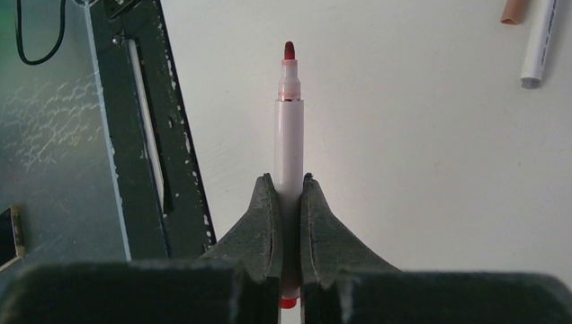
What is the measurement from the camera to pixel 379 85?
1.090 feet

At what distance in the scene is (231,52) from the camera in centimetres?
41.6

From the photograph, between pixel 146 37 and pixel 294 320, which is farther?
pixel 146 37

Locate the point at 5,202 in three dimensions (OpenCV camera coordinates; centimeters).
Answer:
(-43.0, 6.2, 60.8)

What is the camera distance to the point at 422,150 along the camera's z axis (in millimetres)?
311

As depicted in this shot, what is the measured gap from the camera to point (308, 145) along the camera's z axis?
1.192 feet

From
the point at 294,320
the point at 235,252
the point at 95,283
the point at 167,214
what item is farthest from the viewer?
the point at 167,214

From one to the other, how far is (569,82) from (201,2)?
373 mm

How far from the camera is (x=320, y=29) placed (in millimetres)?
365

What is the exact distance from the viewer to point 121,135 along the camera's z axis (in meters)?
0.49

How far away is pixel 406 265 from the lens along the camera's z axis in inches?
12.32

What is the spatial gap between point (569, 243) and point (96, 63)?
555 millimetres

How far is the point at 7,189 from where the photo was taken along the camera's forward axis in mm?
609

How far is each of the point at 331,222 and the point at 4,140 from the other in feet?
2.30

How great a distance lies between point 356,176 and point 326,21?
150mm

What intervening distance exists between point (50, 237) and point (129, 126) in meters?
0.21

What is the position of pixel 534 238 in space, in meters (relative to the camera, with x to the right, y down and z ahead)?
(0.176, 0.054, 0.270)

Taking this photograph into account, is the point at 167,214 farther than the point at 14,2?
No

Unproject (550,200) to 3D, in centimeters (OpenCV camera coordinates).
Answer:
(18.6, 2.7, 26.6)

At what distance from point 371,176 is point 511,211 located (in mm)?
108

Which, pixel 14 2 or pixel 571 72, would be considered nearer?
pixel 571 72

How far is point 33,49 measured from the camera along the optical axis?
60.7cm

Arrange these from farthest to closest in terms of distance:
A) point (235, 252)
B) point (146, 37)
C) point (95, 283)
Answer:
point (146, 37) → point (235, 252) → point (95, 283)
